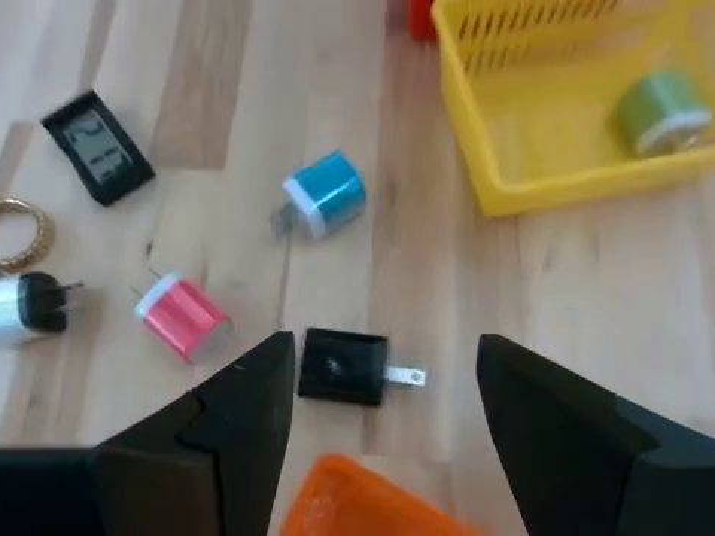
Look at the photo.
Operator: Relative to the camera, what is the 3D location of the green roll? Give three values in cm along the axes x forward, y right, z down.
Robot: (25.0, 16.8, -8.3)
